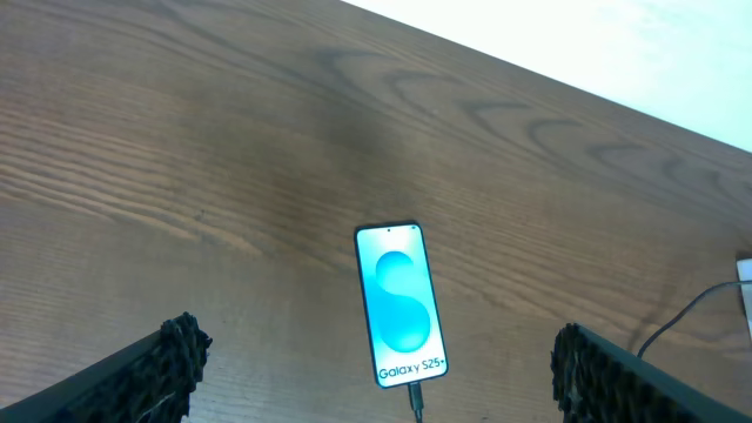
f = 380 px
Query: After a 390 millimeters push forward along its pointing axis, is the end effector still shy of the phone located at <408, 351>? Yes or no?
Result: No.
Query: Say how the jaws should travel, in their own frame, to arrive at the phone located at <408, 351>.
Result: Shift 29 millimeters to the right, 217 millimeters down and 206 millimeters forward.
